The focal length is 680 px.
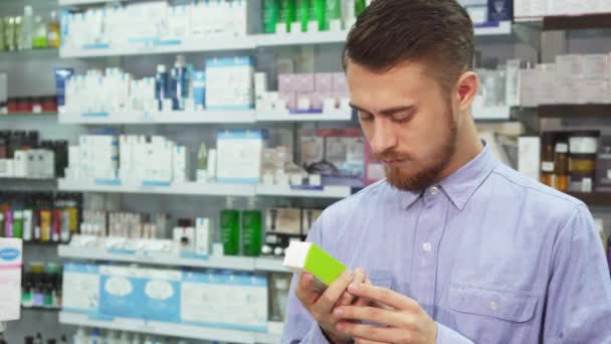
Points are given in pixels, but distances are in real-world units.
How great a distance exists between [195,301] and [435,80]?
3.32 m

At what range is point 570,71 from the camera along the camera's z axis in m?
3.25

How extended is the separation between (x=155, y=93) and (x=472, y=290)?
3479 millimetres

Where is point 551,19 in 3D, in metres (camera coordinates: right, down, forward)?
(1.18, -0.73, 3.28)

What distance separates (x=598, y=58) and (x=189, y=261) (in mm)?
2618

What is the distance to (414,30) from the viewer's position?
1230 mm

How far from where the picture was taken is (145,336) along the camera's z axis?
469 centimetres

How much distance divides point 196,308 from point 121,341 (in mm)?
775

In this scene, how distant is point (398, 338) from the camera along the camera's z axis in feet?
3.62

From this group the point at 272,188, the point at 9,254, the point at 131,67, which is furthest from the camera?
the point at 131,67

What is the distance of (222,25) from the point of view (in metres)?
4.16

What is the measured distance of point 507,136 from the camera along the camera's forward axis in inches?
139

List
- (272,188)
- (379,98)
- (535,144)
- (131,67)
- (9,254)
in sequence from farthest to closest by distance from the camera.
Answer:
1. (131,67)
2. (272,188)
3. (535,144)
4. (9,254)
5. (379,98)

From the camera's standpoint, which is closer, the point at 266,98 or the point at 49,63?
the point at 266,98

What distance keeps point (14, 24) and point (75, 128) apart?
2.85ft

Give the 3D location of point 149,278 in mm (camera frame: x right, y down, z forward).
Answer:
(-1012, 687, 4410)

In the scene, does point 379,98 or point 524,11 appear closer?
point 379,98

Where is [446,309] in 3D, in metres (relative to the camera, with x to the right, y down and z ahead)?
(0.26, 0.25, 1.26)

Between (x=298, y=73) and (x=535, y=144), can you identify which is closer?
(x=535, y=144)

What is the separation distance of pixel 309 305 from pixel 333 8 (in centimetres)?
294

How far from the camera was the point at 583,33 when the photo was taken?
374 centimetres

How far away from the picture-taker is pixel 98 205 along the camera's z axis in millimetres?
4910

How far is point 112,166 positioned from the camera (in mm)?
4508
